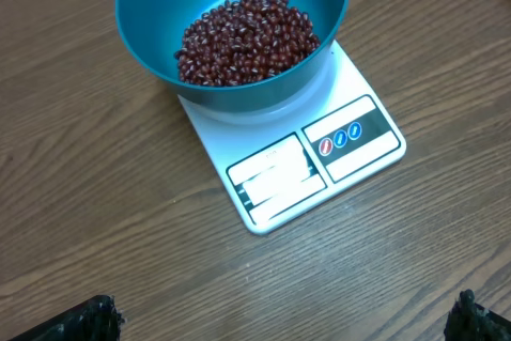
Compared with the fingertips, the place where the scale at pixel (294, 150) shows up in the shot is higher.
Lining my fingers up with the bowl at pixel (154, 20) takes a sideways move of 10.9 centimetres left.
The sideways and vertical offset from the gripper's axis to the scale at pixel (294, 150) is 0.6 centimetres right and 2.4 centimetres down.
